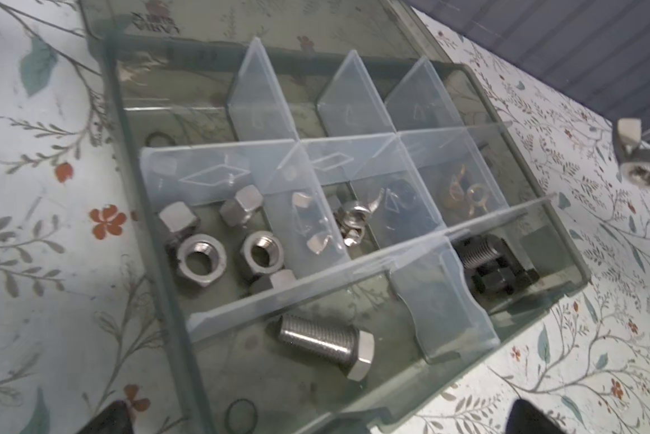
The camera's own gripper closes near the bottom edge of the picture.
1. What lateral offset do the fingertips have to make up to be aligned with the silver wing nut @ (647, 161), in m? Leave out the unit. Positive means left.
-0.13
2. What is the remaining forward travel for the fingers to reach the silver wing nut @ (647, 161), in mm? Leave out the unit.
78
